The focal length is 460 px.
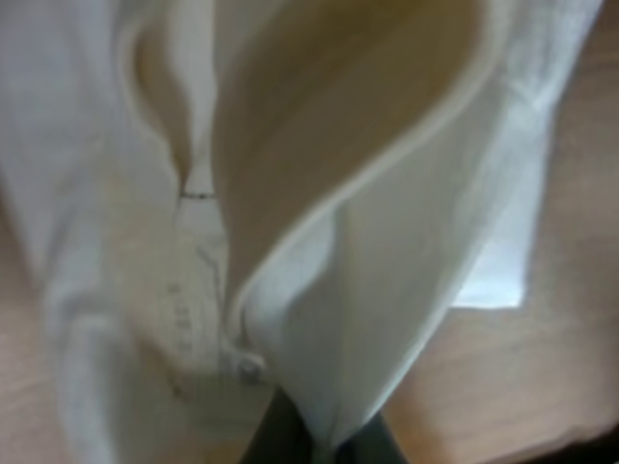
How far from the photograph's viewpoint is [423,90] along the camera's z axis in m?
0.206

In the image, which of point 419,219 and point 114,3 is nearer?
point 114,3

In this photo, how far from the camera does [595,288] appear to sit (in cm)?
29.4

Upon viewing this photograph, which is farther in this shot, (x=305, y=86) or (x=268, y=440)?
(x=305, y=86)

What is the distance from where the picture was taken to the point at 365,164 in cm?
20.7

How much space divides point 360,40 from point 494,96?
0.241 feet

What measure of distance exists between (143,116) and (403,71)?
115 mm

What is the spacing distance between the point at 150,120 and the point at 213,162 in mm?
32

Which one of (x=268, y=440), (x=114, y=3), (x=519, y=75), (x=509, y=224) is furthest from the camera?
(x=509, y=224)

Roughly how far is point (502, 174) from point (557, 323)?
13.3cm

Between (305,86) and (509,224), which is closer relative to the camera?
(305,86)

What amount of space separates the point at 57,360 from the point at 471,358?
0.249 m

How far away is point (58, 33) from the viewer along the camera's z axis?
0.595 feet

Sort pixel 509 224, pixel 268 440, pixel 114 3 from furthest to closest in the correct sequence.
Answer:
pixel 509 224, pixel 114 3, pixel 268 440

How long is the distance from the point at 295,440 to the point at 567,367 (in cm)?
32.9

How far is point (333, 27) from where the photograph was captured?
193mm

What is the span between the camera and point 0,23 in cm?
17.8

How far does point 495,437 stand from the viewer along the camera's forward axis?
34.7cm

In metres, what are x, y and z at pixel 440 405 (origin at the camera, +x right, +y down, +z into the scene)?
(0.092, 0.122, 0.318)

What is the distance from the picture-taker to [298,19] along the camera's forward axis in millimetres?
190

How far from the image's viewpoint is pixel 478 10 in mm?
197

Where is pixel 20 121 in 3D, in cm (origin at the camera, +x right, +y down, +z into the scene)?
(-12.0, -4.6, 19.3)

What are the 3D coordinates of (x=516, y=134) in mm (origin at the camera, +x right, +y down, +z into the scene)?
(105, -50, 227)
